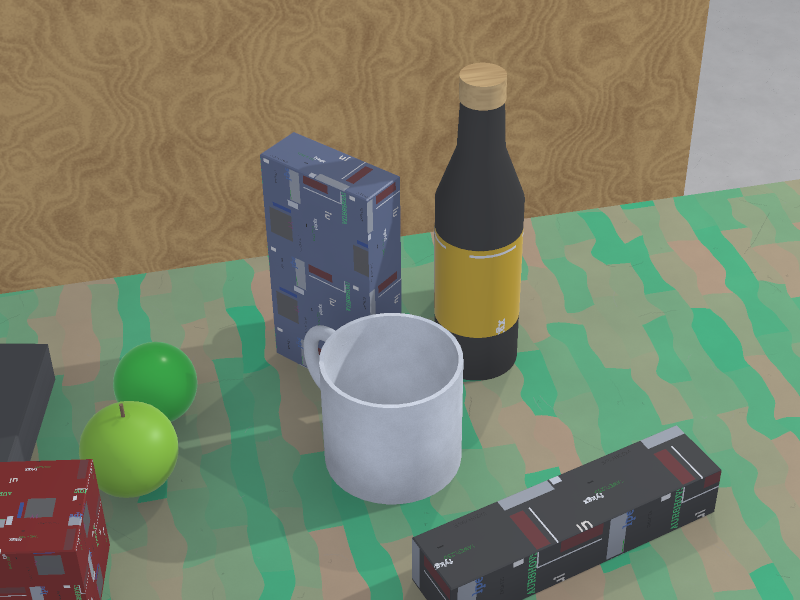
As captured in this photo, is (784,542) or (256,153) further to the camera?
(256,153)

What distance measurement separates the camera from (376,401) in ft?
3.311

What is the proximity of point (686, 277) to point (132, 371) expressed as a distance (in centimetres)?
43.3

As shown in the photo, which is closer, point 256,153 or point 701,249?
point 701,249

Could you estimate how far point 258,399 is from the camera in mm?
1027

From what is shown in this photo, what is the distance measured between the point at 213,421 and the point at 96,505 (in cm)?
14.5

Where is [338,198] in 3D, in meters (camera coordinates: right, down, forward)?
(-0.039, -0.064, 0.930)

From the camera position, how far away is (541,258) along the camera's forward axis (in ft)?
3.773

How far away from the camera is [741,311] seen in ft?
3.597

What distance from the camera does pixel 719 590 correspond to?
2.918 feet

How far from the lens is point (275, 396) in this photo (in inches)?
40.51

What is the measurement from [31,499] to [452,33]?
27.83 inches

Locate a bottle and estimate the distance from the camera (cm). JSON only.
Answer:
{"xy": [480, 231], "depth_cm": 95.7}

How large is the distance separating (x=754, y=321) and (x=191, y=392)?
418mm

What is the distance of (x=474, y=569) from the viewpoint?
2.797 ft

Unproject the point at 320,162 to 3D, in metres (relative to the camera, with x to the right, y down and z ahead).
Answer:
(-0.051, -0.089, 0.948)

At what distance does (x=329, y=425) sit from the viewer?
36.84 inches

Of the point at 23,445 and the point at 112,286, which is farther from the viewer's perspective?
the point at 112,286

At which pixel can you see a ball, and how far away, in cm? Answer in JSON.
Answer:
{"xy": [157, 378], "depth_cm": 97.1}
